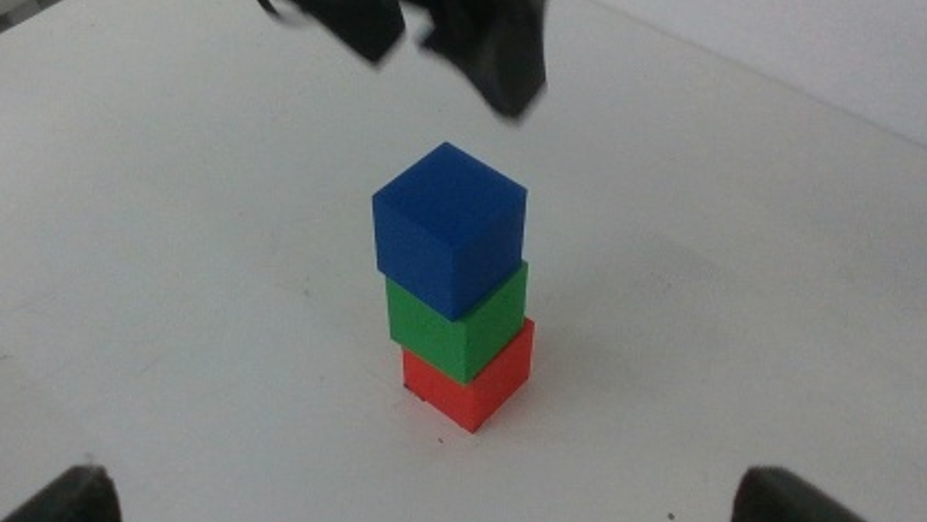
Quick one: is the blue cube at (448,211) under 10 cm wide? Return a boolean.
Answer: True
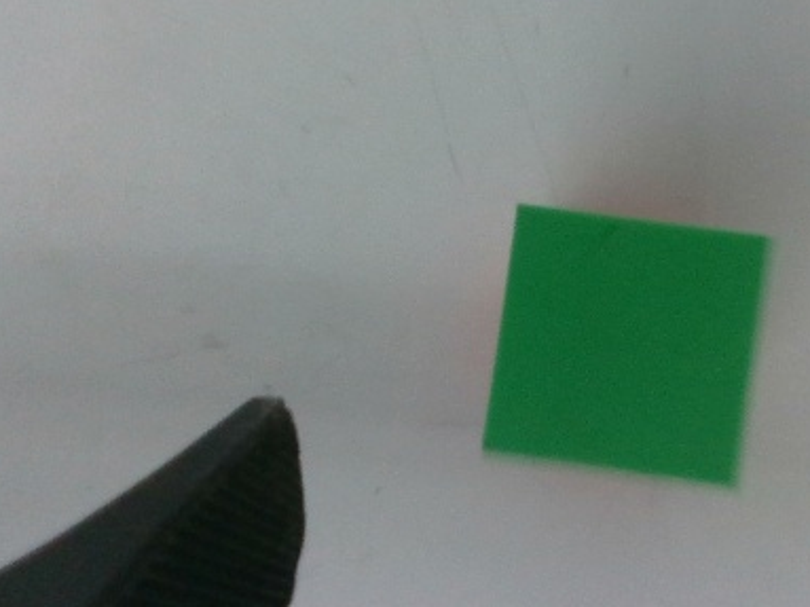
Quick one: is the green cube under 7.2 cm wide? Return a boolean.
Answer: True
